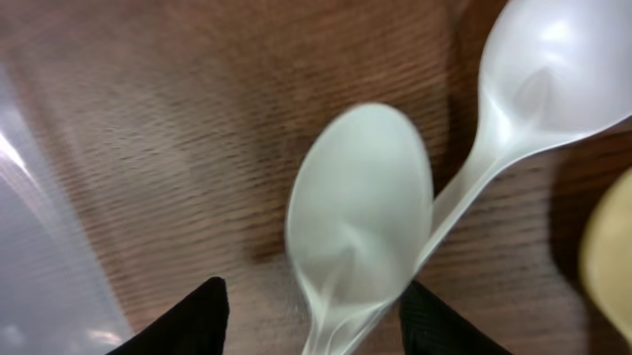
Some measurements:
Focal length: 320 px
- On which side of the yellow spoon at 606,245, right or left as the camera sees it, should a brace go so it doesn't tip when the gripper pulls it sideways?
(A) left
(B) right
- (A) left
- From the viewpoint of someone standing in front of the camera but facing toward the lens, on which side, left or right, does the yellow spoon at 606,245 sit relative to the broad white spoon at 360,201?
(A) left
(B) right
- (A) left
